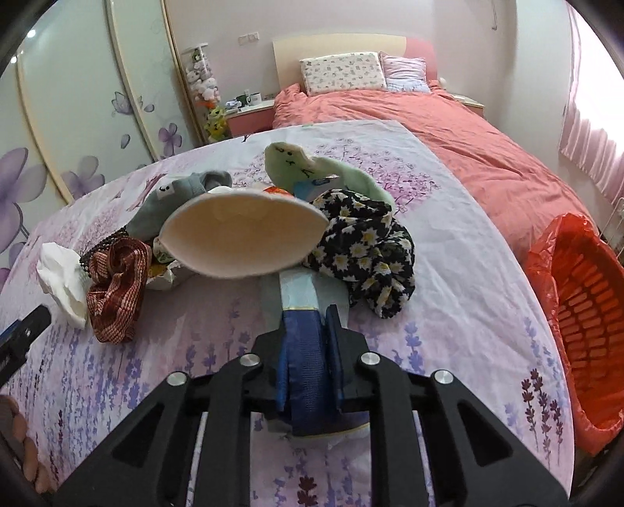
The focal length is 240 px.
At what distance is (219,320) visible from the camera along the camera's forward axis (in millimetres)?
153

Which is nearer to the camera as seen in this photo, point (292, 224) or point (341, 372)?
point (341, 372)

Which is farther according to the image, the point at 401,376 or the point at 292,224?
the point at 292,224

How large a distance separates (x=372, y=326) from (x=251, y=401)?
3.76 inches

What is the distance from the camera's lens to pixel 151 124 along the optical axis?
1.234 metres

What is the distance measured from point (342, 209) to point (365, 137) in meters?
0.259

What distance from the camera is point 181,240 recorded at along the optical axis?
0.112 m

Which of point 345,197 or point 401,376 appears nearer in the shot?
point 401,376

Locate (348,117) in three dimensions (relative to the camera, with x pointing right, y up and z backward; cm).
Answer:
(19.8, 74.6, -114.5)

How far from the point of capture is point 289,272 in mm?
126

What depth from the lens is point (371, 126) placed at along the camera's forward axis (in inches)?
13.93

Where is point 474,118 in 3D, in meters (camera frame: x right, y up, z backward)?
(1.100, 0.923, -1.157)

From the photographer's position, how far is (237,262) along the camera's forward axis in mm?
124

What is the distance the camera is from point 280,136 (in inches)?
14.16

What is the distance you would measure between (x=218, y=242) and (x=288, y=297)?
48 millimetres

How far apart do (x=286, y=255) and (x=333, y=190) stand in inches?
1.73

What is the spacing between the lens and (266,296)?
124mm

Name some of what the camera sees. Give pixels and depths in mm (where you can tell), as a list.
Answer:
- pink duvet (449, 129): 1013 mm
- crushed paper cup (244, 236): 126 mm
- red bag liner (581, 312)
